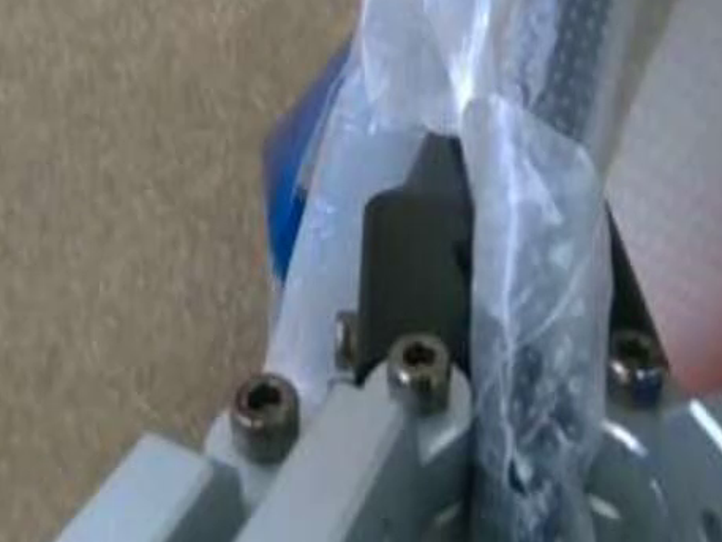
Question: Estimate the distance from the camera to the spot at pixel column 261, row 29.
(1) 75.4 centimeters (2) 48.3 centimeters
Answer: (2) 48.3 centimeters

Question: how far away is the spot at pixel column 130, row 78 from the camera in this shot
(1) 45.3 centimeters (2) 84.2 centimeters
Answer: (1) 45.3 centimeters

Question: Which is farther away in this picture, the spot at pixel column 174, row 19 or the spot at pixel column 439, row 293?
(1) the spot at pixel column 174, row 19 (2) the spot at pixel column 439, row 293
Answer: (1) the spot at pixel column 174, row 19

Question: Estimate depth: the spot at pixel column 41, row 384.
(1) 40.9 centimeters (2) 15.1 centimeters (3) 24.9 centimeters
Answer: (1) 40.9 centimeters

